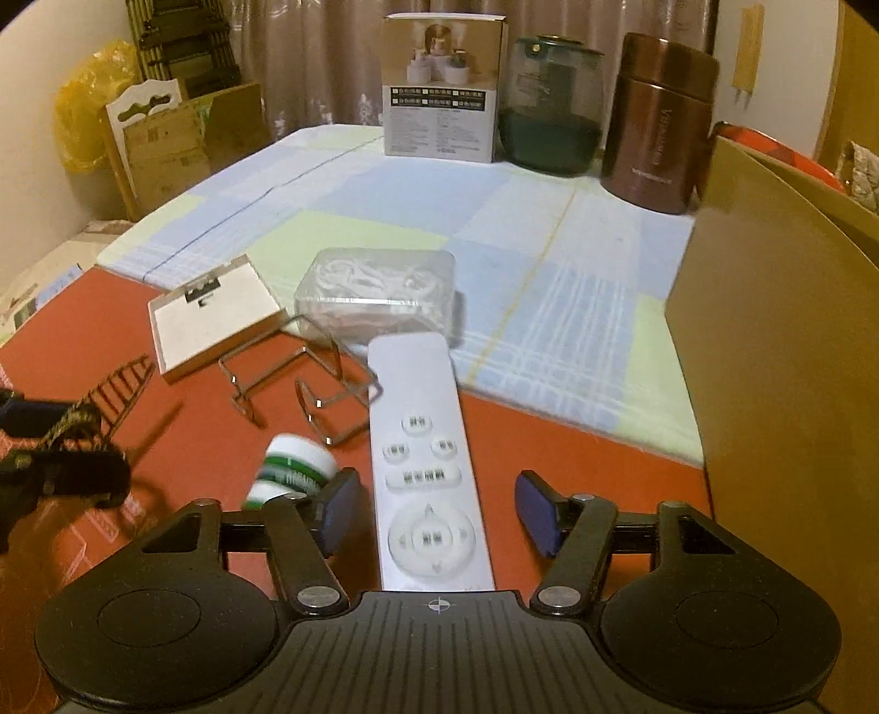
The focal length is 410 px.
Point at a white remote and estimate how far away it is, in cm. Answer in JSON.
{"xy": [428, 517], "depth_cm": 14.4}
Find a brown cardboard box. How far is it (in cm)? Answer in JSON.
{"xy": [773, 306], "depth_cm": 12.0}
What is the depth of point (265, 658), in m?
0.042
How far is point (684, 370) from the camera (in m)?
0.210
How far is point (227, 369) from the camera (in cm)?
21.1
